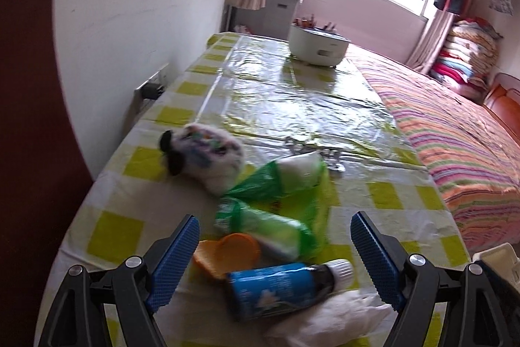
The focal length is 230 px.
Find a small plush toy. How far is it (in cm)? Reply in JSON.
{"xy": [202, 154], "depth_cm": 23.6}
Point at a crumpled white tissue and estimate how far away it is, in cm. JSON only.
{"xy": [331, 320], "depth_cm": 13.8}
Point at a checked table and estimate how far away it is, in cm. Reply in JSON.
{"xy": [312, 110], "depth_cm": 46.4}
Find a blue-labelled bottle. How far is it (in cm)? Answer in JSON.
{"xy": [275, 283], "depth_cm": 14.8}
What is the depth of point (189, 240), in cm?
10.0
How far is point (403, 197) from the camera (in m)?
0.316
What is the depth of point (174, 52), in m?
0.808
